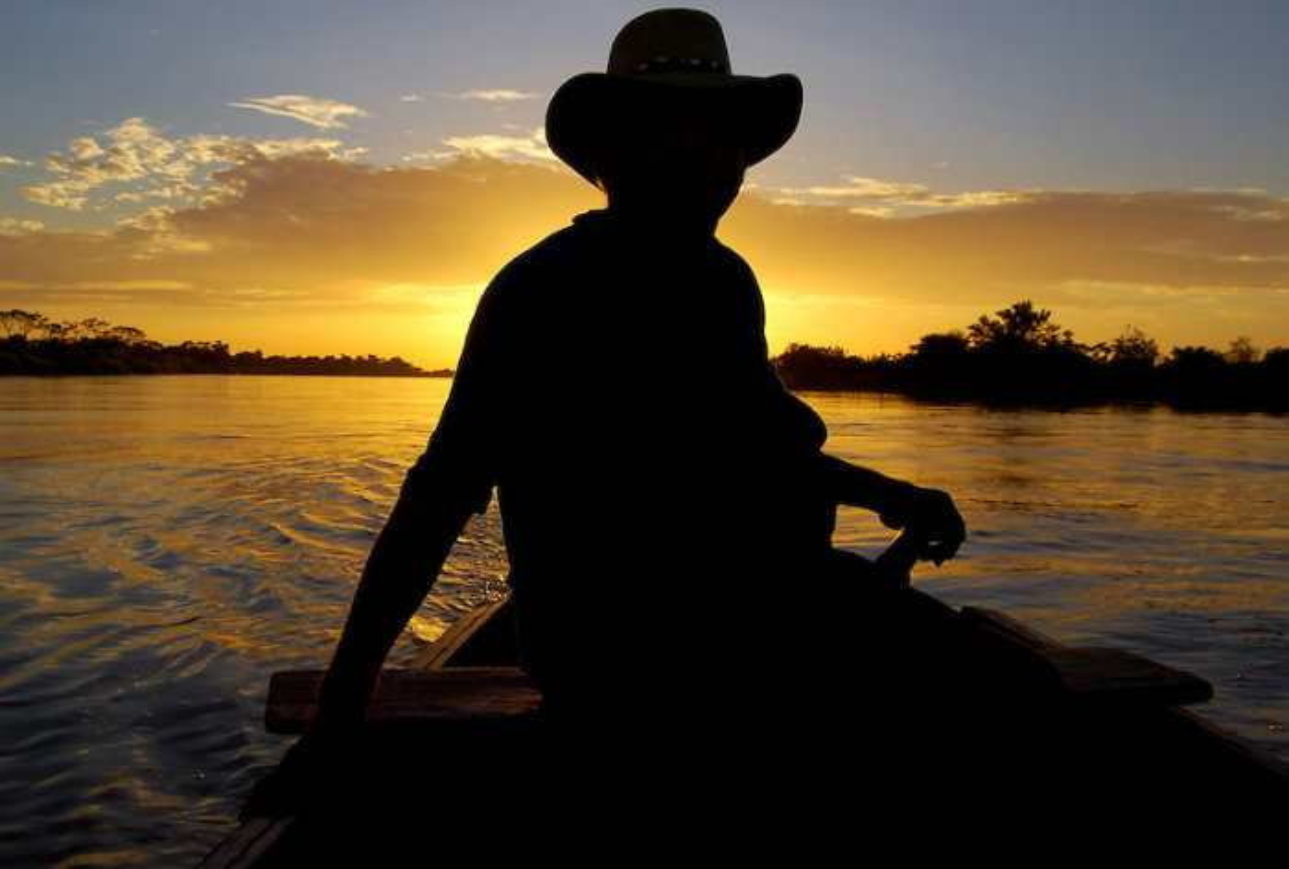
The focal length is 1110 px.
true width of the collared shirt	0.5 m
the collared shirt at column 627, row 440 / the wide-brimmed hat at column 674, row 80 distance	0.5 m
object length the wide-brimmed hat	0.4 m
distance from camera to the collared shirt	1.4 m
